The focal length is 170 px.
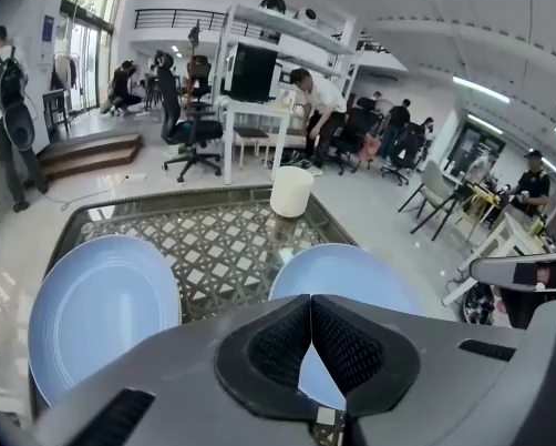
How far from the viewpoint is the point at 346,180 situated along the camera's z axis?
7.188 ft

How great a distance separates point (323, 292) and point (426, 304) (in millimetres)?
1320

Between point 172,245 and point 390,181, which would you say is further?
point 390,181

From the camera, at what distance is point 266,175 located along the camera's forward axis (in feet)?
6.16

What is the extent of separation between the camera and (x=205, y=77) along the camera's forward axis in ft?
8.78

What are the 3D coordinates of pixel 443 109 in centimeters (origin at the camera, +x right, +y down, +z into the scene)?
(452.5, -322.4, 270.3)

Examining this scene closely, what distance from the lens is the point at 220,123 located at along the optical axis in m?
1.54

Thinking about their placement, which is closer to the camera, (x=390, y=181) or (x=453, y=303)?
(x=453, y=303)

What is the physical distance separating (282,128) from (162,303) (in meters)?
1.59

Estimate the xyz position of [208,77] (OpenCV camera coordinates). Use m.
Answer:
(-1.591, -3.012, 2.795)

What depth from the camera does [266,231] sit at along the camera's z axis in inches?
14.02

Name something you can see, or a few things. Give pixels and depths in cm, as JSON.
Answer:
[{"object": "cup", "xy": [292, 190], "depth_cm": 33.4}]

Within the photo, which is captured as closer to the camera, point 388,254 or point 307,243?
point 307,243

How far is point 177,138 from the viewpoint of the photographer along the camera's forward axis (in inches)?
52.80

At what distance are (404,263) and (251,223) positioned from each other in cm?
144.7

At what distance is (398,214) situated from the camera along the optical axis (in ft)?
5.72

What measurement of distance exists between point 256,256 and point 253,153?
2223 mm

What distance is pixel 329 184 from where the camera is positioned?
6.542 feet
